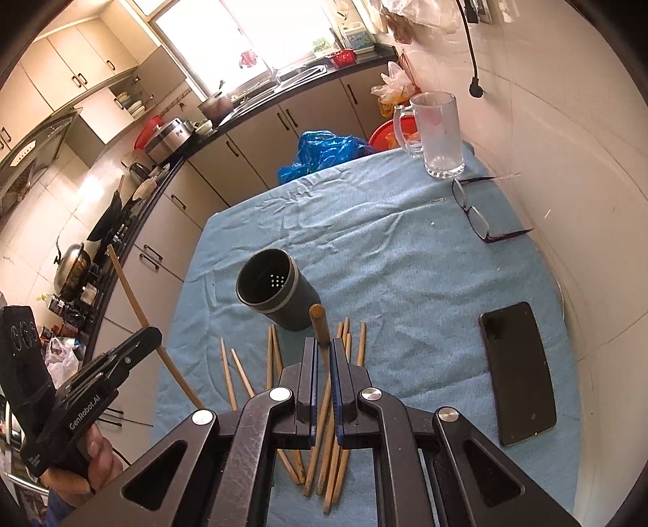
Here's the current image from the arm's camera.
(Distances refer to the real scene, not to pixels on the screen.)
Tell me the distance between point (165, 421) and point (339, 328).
15.4 inches
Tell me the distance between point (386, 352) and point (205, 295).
15.2 inches
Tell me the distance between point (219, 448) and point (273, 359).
11.6 inches
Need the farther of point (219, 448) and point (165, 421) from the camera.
Point (165, 421)
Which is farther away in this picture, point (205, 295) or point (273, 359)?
Point (205, 295)
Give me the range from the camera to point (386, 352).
11.4 inches
